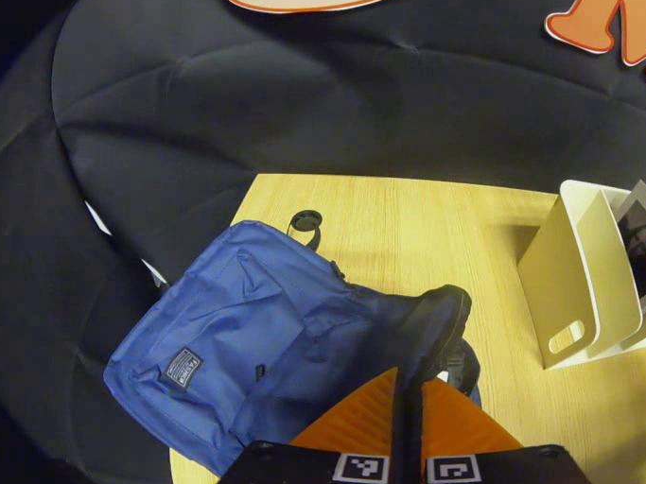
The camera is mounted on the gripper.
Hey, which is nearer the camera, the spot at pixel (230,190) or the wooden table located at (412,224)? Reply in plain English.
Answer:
It's the wooden table located at (412,224).
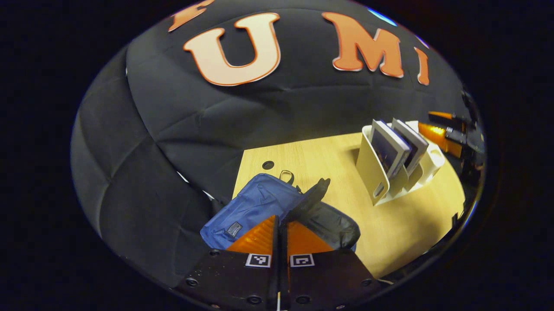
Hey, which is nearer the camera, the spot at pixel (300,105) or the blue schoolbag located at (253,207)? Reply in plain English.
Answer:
It's the blue schoolbag located at (253,207).
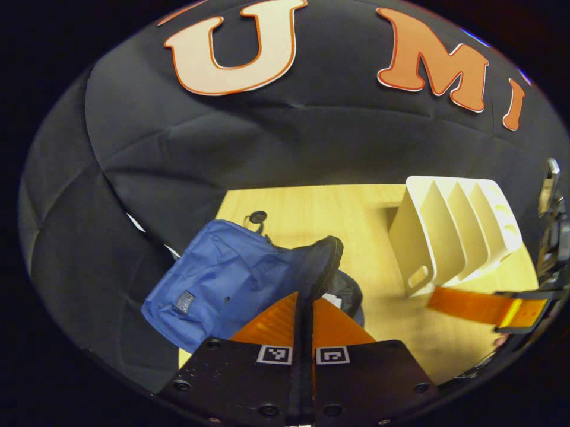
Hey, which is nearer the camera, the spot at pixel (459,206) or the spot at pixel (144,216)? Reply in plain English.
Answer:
It's the spot at pixel (459,206).
